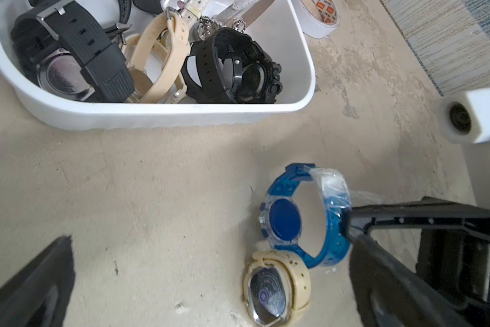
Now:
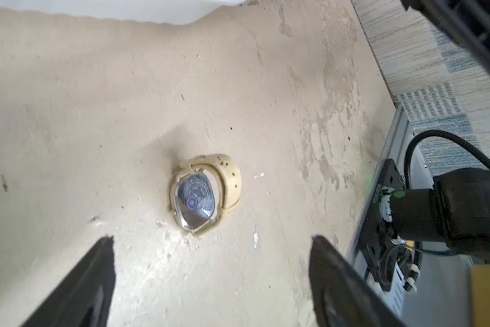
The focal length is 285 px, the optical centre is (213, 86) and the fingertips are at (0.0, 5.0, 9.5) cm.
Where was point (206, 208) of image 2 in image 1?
[277, 304]
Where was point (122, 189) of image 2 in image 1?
[201, 278]
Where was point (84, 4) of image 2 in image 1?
[175, 122]
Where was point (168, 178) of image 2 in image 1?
[241, 268]
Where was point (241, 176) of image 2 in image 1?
[310, 277]
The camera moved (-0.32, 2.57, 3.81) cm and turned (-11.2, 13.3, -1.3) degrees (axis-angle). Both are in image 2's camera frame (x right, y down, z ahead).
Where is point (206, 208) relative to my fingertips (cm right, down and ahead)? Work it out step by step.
In image 1: (277, 304)
Lens distortion: small, but non-square pixels can throw off triangulation
Estimated depth ≈ 17.7 cm
Right of the camera ≈ -0.4 cm
Down from the camera ≈ 7.1 cm
Offset = (right, down, depth) - fingertips = (-0.4, 7.1, 17.7) - (0.0, 5.0, 9.5) = (-0.4, 2.1, 8.2) cm
Would the fingertips close on that exact spot? no
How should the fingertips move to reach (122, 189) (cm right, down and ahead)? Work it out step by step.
In image 1: (201, 278)
Lens distortion: small, but non-square pixels can throw off triangulation
Estimated depth ≈ 17.2 cm
Right of the camera ≈ -5.5 cm
Down from the camera ≈ 5.8 cm
Offset = (right, down, depth) - fingertips = (-5.5, 5.8, 17.2) - (0.0, 5.0, 9.5) = (-5.5, 0.8, 7.7) cm
Would the fingertips close on that exact spot? no
